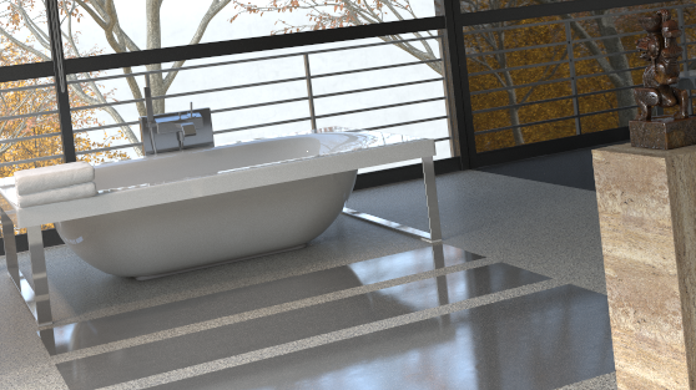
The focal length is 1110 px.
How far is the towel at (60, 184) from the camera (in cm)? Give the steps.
Endpoints: (15, 190), (94, 177)
Real span ≈ 34.7 cm
Span in pixels = √((94 − 15)² + (190 − 177)²) = 80 px
Depth = focal length × real span ÷ span in pixels = 1110 × 34.7 ÷ 80 = 481.5 cm
